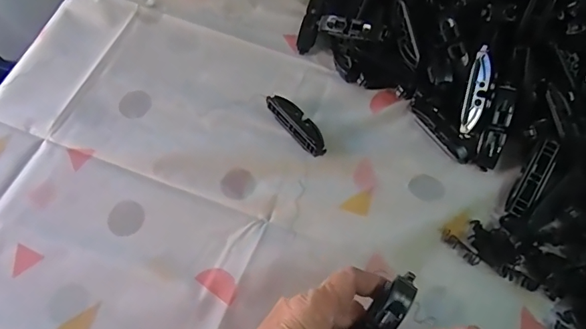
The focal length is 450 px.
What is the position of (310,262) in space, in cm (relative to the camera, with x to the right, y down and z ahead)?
(1.4, 8.3, 38.0)

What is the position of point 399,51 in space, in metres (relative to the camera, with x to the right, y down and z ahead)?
(0.104, -0.111, 0.440)

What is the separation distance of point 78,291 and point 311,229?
200 millimetres

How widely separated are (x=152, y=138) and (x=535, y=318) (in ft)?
1.216

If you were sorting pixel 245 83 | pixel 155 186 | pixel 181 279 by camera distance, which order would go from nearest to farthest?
pixel 181 279
pixel 155 186
pixel 245 83

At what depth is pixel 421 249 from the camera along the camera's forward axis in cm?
39.0

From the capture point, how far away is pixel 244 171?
0.423 metres

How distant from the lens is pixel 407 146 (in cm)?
43.8

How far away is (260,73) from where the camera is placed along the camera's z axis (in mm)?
471

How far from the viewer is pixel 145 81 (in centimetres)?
45.9

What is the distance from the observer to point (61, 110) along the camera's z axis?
0.445 m

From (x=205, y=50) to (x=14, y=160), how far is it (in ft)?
0.703

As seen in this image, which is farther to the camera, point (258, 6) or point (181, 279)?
point (258, 6)

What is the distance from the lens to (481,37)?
418 mm

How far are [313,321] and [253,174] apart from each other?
17.2 centimetres

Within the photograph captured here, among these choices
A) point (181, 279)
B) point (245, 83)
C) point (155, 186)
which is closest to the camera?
point (181, 279)

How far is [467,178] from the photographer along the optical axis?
0.421 meters

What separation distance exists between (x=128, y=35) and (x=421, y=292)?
0.395 meters

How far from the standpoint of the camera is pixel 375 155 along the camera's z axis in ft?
1.412

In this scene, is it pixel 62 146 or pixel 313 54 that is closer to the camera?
pixel 62 146

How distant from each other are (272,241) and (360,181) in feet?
0.320

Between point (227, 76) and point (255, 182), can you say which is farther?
point (227, 76)

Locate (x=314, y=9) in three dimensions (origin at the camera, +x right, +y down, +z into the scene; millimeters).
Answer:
(24, -171, 499)
